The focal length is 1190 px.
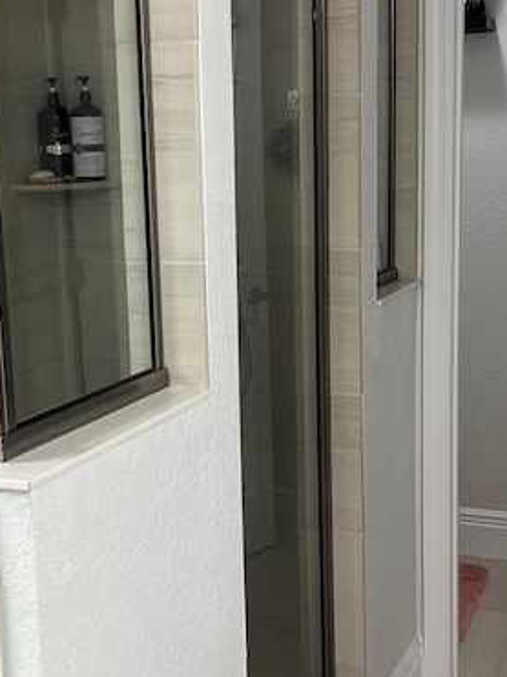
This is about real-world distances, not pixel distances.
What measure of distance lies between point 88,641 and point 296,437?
1.04m

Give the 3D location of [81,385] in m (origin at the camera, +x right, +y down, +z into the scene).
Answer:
(-0.23, 0.06, 1.60)

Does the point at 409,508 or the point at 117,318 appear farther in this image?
the point at 409,508

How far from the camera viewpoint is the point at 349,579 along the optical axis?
103 inches

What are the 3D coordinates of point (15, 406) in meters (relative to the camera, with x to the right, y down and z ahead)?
(-0.29, 0.08, 1.44)

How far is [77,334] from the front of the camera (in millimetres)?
1606

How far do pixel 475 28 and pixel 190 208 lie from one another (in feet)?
7.89

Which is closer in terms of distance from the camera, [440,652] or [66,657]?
[66,657]

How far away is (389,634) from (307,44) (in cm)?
142

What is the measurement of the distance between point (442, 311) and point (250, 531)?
105 cm

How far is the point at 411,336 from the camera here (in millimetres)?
3026

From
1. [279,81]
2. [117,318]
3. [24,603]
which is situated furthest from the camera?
[279,81]

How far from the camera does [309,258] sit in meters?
2.47

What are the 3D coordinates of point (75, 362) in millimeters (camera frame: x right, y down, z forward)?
(-238, 32, 1588)

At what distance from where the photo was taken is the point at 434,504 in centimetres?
316

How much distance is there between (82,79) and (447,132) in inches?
61.5

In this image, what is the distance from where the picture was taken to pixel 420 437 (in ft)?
10.2

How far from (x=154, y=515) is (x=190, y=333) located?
293mm

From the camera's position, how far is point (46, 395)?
4.99ft

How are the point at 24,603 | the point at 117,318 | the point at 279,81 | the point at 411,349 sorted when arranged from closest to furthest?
the point at 24,603, the point at 117,318, the point at 279,81, the point at 411,349

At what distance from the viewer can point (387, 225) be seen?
298 centimetres

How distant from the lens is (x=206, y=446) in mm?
1806

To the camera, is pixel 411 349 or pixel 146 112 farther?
pixel 411 349
